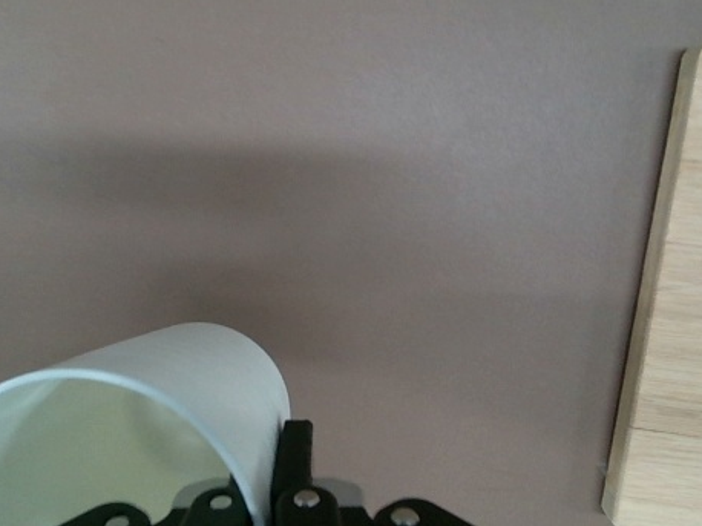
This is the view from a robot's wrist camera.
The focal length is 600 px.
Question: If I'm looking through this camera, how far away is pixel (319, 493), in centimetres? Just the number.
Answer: 12.1

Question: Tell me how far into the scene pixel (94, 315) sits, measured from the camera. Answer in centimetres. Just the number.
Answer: 30.9

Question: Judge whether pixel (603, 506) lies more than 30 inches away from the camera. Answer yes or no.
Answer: no

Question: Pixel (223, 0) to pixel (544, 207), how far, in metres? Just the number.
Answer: 0.186

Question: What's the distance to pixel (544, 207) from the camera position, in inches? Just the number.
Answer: 11.6

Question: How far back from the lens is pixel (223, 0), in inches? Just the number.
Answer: 11.0

